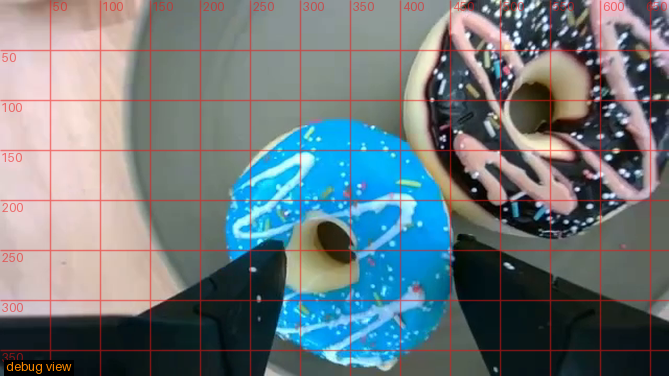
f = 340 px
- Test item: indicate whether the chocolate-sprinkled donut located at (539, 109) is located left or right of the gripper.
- Right
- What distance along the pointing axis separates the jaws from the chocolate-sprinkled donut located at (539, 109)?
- 2.0 centimeters
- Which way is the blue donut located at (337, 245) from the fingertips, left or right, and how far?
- Left by 1.0 centimeters
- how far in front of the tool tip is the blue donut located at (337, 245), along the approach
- 0.9 centimeters
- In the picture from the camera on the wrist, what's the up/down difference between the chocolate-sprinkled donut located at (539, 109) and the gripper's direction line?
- Up by 4.1 centimeters
